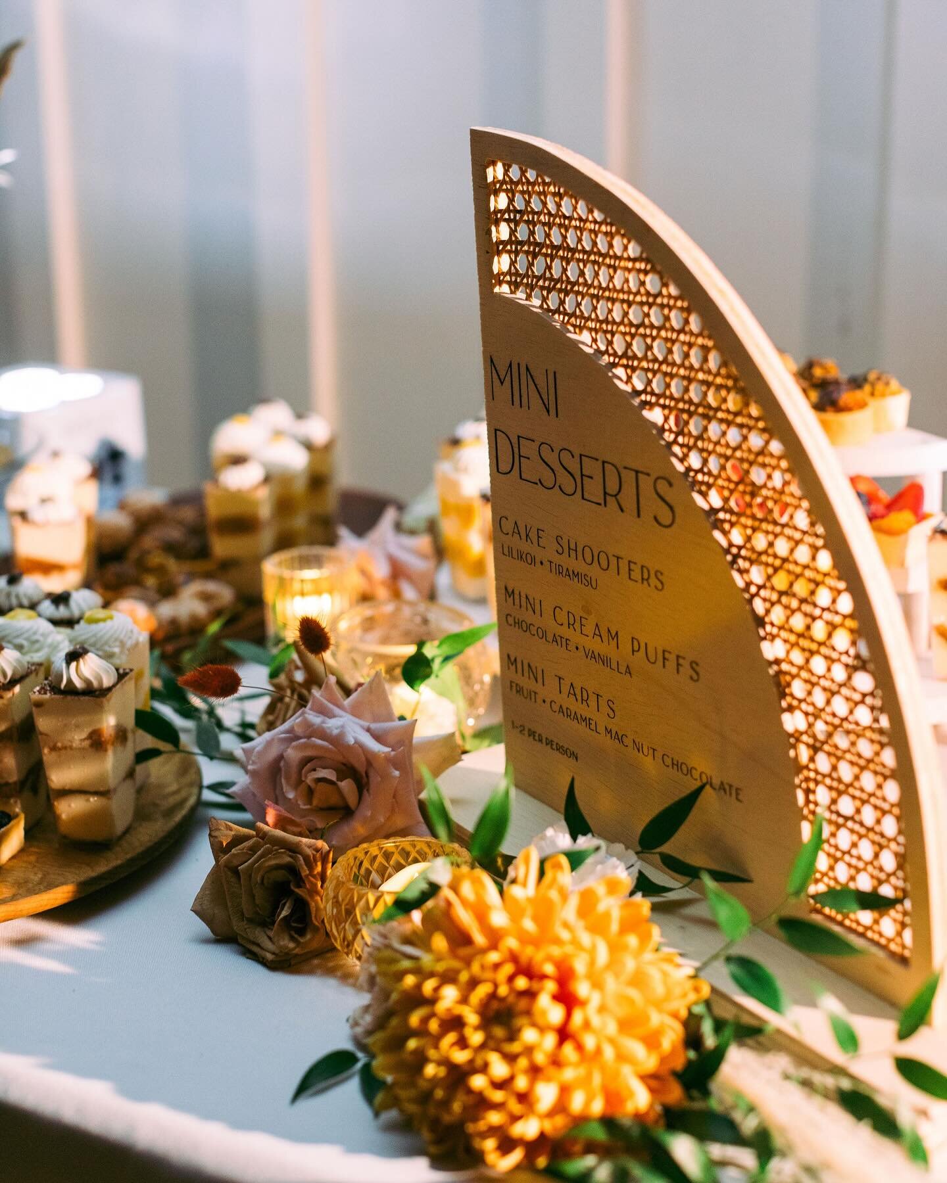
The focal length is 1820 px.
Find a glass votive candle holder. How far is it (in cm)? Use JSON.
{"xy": [396, 644], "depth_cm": 83.7}
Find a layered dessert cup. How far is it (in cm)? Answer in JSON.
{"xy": [88, 745], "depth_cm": 73.2}
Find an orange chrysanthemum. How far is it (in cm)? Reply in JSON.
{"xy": [528, 1013], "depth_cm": 56.5}
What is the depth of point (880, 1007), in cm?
62.1
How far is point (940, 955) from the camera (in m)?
0.605
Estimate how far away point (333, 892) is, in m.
0.680
